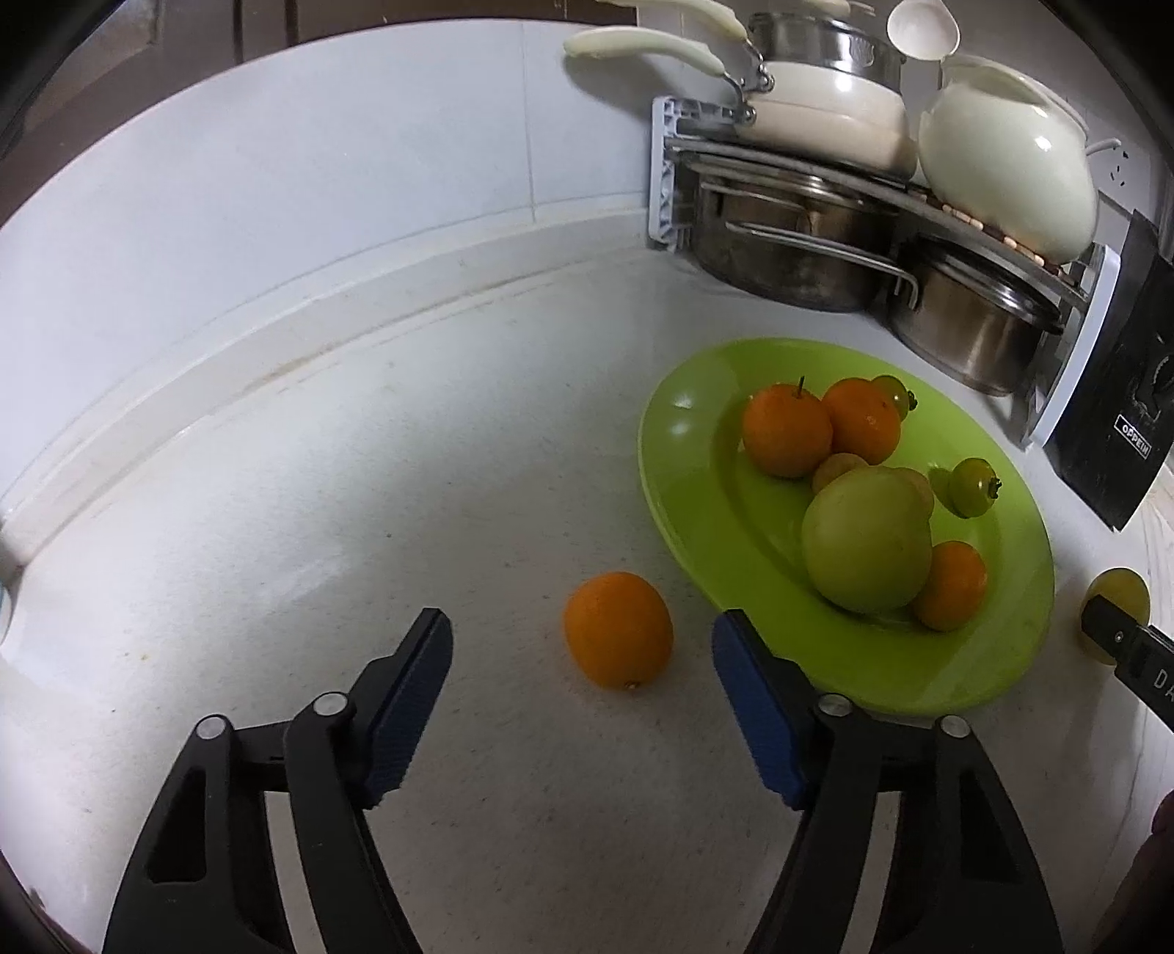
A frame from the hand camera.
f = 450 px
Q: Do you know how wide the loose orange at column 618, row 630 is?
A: 3.1 centimeters.
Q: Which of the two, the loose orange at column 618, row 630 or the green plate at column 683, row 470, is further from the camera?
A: The green plate.
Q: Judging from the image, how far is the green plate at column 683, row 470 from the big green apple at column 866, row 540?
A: 7.6 centimeters.
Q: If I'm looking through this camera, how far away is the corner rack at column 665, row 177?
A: 34.8 centimeters.
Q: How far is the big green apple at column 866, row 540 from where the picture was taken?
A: 11.7 centimeters.
